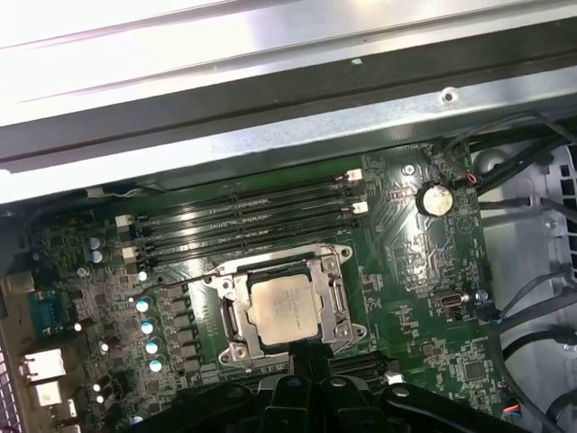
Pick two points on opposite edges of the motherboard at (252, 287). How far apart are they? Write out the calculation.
Actual size ≈ 31.2 cm
Edges: (29, 298), (489, 277)
Size in the image = √((489 − 29)² + (298 − 277)²) = 460 px
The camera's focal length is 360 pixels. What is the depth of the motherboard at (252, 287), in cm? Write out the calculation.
Distance from the camera = focal length × actual size ÷ size in the image = 360 × 31.2 ÷ 460 = 24.4 cm
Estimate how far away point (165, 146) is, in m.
0.090
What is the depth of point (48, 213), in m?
0.228
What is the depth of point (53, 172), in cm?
9.0
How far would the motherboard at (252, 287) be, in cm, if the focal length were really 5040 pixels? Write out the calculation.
Distance from the camera = focal length × actual size ÷ size in the image = 5040 × 31.2 ÷ 460 = 341.8 cm
